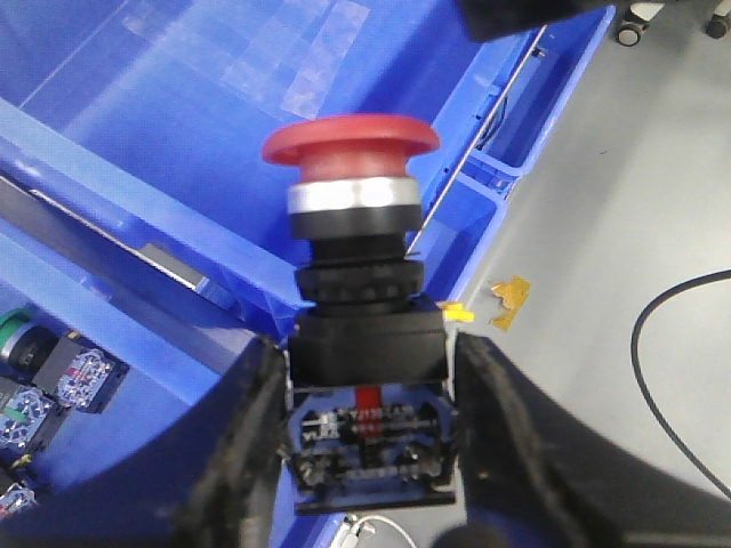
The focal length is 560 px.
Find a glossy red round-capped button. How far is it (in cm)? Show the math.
Position in the image: (356, 145)
Endpoints: (263, 152), (438, 141)
Size in the image = √((438 − 263)² + (152 − 141)²) = 175 px
Actual size ≈ 3.8 cm
Distance from the camera = focal length × actual size / size in the image = 560 × 3.8 / 175 = 12.2 cm
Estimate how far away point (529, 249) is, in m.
1.290
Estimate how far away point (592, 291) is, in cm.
124.5
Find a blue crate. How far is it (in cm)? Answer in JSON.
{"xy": [141, 105], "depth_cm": 44.4}
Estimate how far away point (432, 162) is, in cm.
26.4
